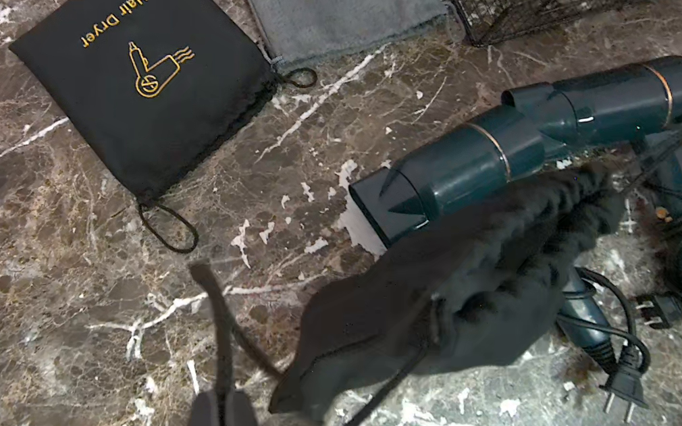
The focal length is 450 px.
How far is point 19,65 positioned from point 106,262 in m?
0.241

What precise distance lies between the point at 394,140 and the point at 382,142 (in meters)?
0.012

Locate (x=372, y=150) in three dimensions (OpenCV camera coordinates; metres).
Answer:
(0.028, -0.061, 0.485)

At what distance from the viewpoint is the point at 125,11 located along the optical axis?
44.7 cm

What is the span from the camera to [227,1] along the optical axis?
492mm

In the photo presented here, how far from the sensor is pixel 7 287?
383 mm

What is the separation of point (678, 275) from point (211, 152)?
0.426 metres

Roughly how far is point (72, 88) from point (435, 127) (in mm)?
385

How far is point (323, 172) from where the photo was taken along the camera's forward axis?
0.470 meters

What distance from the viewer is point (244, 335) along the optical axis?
16.59 inches

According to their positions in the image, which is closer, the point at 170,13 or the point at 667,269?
the point at 170,13

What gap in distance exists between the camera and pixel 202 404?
0.088 metres

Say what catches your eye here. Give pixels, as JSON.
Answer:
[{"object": "pouch", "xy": [464, 297]}]

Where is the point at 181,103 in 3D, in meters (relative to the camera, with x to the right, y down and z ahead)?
(-0.167, -0.107, 0.447)

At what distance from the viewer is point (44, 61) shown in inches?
16.50

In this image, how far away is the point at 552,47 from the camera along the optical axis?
0.550 meters

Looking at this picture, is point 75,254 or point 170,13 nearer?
point 75,254

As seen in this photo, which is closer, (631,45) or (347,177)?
(347,177)
